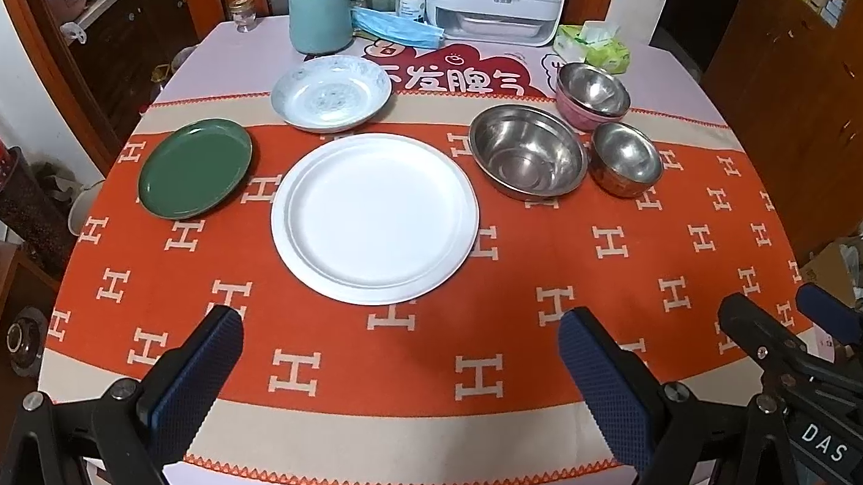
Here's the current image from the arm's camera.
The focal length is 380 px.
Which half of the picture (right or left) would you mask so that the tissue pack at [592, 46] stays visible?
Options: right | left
left
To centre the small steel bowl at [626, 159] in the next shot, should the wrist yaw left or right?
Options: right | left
right
